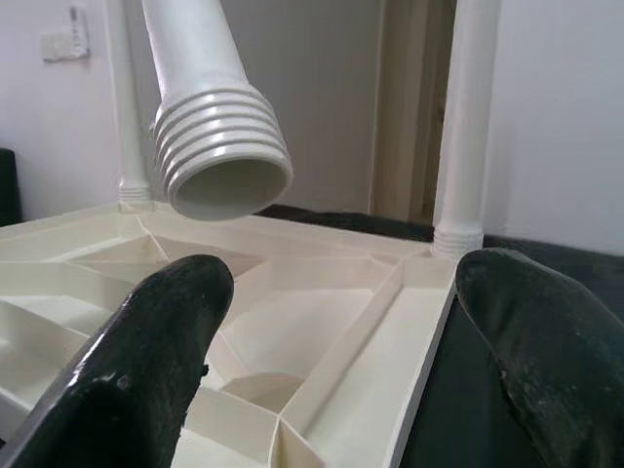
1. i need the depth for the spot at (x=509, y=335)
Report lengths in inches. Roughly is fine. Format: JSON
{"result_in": 3}
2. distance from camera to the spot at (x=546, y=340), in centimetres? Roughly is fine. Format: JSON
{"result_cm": 7}
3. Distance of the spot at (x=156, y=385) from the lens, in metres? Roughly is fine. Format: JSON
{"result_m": 0.06}
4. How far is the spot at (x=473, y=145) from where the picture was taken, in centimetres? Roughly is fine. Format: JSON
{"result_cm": 36}
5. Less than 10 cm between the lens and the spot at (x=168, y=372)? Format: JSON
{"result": true}
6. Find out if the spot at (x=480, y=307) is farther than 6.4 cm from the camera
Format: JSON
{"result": true}
